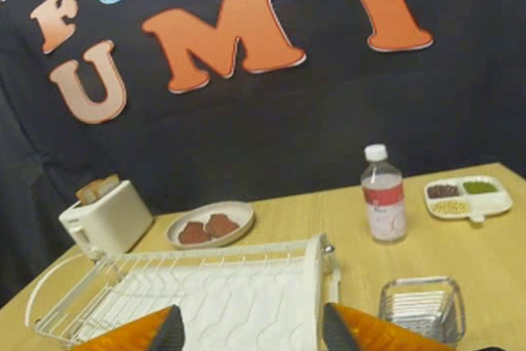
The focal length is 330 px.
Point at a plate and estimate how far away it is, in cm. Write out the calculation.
Position in the image: (238, 210)
Opposite edges: (166, 235), (254, 217)
Apparent span = √((254 − 166)² + (235 − 217)²) = 90 px
Physical span ≈ 20.0 cm
Depth = focal length × physical span ÷ apparent span = 330 × 20.0 ÷ 90 = 73.3 cm
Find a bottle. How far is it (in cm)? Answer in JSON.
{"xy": [379, 180], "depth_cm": 41.6}
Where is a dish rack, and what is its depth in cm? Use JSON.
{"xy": [247, 292], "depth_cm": 44.5}
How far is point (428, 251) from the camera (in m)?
0.422
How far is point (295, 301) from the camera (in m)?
0.397
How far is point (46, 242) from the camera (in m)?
1.003
